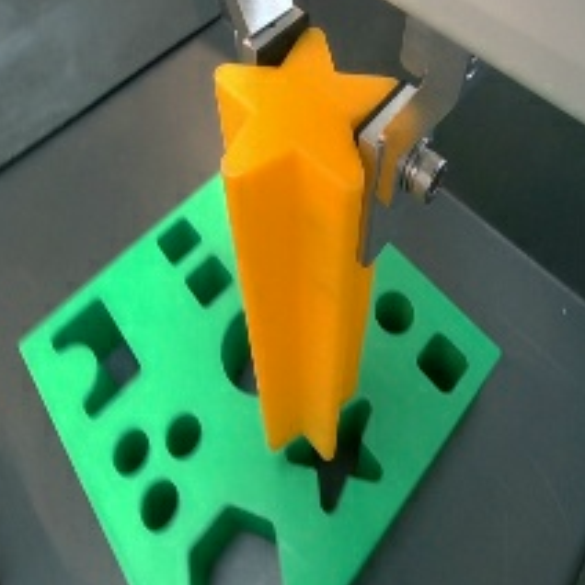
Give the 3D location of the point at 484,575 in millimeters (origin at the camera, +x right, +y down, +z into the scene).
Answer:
(119, 132, 265)

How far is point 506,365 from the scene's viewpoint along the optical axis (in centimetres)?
32.3

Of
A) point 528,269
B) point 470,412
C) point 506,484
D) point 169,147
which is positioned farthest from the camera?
point 169,147

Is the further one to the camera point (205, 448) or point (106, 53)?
point (106, 53)

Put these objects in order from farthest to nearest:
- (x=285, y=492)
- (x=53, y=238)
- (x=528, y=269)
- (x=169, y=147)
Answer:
(x=169, y=147) > (x=53, y=238) > (x=528, y=269) > (x=285, y=492)

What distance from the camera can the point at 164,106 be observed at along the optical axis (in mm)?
471

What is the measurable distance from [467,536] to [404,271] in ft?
0.45

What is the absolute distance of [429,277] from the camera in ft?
1.18

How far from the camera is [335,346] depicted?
6.14 inches

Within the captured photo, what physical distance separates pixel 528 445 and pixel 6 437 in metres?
0.38

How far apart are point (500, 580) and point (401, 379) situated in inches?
4.35

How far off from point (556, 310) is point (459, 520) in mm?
157

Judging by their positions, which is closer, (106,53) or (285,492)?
(285,492)

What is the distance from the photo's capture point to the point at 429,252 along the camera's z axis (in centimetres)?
37.1

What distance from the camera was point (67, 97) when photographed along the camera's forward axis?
0.46 meters

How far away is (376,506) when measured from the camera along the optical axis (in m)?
0.24

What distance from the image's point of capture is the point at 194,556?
0.791 ft

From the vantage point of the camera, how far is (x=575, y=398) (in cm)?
31.0

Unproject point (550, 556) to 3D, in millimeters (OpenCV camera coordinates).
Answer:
(162, 125, 268)

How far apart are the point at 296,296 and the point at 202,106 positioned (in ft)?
1.20

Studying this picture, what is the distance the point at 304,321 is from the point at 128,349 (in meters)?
0.23

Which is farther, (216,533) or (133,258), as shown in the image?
(133,258)

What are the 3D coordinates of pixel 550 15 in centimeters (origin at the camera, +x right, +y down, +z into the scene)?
(3.7, -3.0, 6.0)
